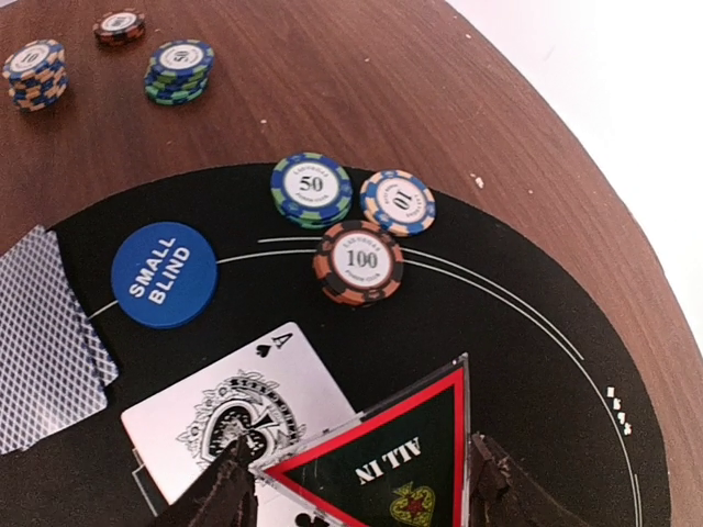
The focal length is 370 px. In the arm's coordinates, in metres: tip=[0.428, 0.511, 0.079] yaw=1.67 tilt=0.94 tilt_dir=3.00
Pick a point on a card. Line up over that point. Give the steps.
Card: pixel (271, 392)
Where the gripper would land: (322, 454)
Offset right in the image ≈ -0.022 m
Offset up in the image ≈ 0.025 m
Image right, in the arm's axes = (cos(yaw), sin(yaw)) = (cos(1.67), sin(1.67)) = (-0.099, 0.995)
Image up, in the arm's axes = (-sin(yaw), cos(yaw)) = (-0.995, -0.099)
Move = offset right · image right + offset up · image up = -0.022 · (-0.099, 0.995) + 0.025 · (-0.995, -0.099) = (-0.023, -0.024) m
Goal = tip + move = (0.428, 0.511) + (-0.023, -0.024) = (0.405, 0.487) m
Distance to move = √((-0.023)² + (-0.024)²) = 0.033 m
Lined up before moving (within 0.02 m)? 0.033 ≥ 0.02, so no
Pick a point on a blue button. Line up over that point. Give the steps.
Blue button: pixel (165, 266)
Where the gripper would land: (322, 454)
Offset right in the image ≈ -0.072 m
Offset up in the image ≈ 0.073 m
Image right, in the arm's axes = (cos(yaw), sin(yaw)) = (cos(1.67), sin(1.67)) = (-0.099, 0.995)
Image up, in the arm's axes = (-sin(yaw), cos(yaw)) = (-0.995, -0.099)
Move = offset right · image right + offset up · image up = -0.072 · (-0.099, 0.995) + 0.073 · (-0.995, -0.099) = (-0.066, -0.079) m
Goal = tip + move = (0.428, 0.511) + (-0.066, -0.079) = (0.362, 0.432) m
Distance to move = √((-0.066)² + (-0.079)²) = 0.103 m
Lined up before moving (within 0.02 m)? 0.103 ≥ 0.02, so no
